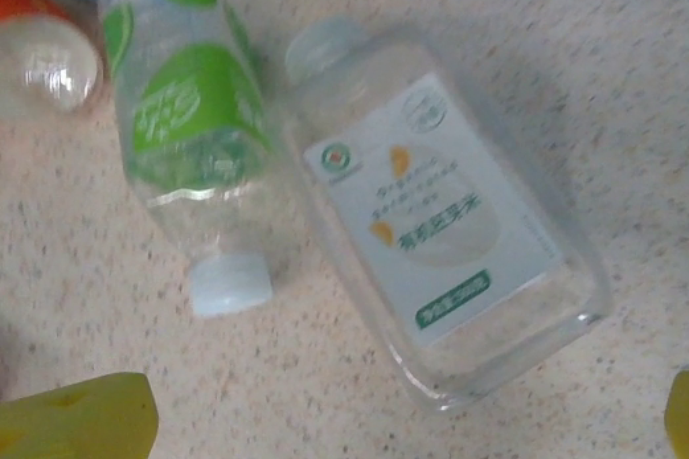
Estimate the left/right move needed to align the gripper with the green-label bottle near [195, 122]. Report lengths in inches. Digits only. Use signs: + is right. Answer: -3.3
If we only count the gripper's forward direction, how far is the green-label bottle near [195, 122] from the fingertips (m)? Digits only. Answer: 0.130
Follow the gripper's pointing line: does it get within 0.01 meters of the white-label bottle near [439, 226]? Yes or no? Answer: no
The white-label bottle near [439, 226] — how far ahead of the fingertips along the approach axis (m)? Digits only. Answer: 0.097
